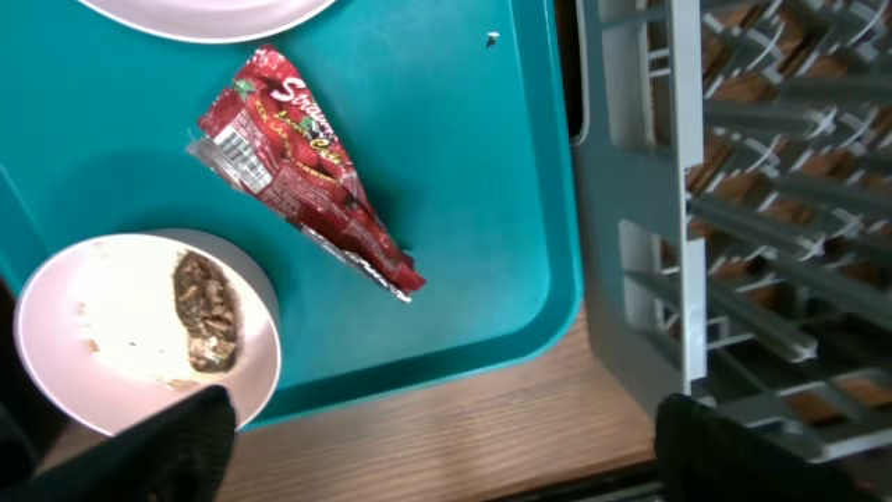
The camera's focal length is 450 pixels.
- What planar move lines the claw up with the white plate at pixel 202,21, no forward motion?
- 11.0cm left / 7.7cm up
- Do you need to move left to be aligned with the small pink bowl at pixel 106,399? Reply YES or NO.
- YES
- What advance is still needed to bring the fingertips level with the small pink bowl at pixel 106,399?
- 11.1cm
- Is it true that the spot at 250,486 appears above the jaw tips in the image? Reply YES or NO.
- NO
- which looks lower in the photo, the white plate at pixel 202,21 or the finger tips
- the finger tips
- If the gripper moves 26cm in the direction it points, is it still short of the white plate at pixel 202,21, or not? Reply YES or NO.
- NO
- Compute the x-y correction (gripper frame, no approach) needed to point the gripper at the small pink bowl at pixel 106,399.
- 18.4cm left / 10.6cm down
